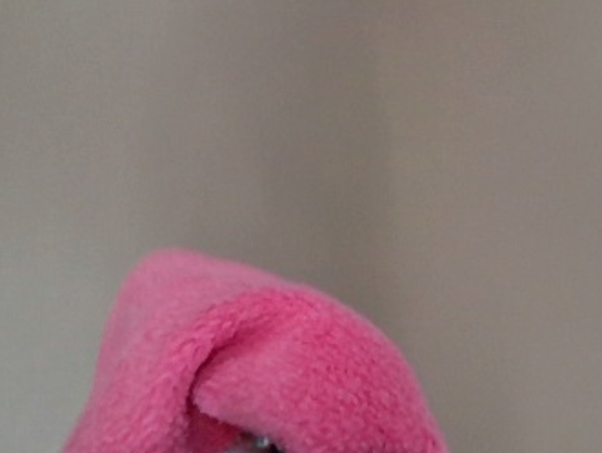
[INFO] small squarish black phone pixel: not in the image
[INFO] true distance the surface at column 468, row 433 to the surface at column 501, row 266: 0.11 m
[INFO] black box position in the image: not in view
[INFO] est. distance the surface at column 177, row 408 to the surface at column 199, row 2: 0.40 m
